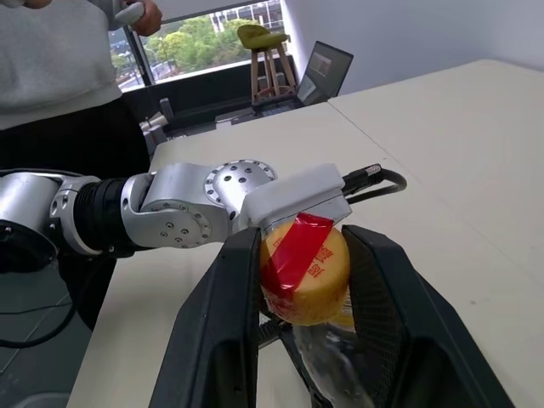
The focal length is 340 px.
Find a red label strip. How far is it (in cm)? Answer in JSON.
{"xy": [282, 274], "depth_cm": 8.5}
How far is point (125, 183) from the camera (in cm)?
25.5
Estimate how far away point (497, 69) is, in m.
0.65
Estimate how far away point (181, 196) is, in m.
0.23
